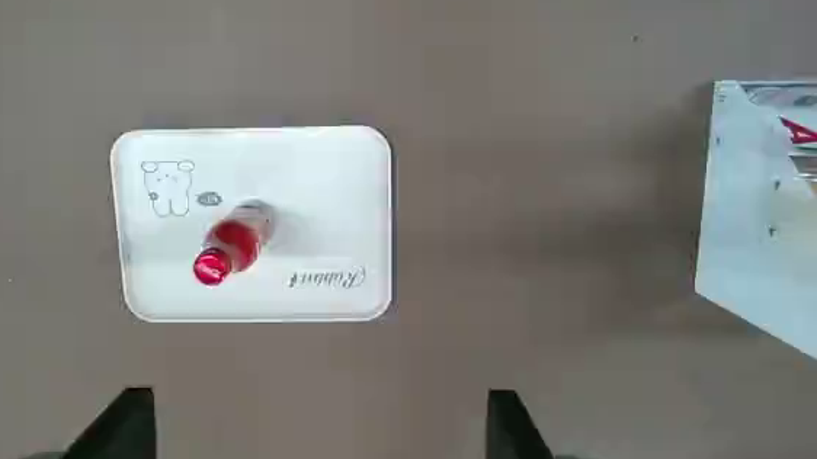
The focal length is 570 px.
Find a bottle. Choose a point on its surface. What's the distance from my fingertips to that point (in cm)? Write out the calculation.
Where the fingertips would meet: at (324, 398), depth ≈ 15.6 cm
Bottle: at (240, 236), depth ≈ 50.5 cm
Ahead = object depth - fingertip depth = 50.5 - 15.6 = 34.9 cm
Right of the fingertips ≈ -9.3 cm
Down from the fingertips ≈ -3.3 cm
Straight-line distance = sqrt(ahead^2 + right^2 + down^2) = sqrt(34.9^2 + (-9.3)^2 + (-3.3)^2) = 36.3 cm
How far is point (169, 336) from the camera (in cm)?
66.5
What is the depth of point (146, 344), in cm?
66.8
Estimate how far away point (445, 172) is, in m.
0.62
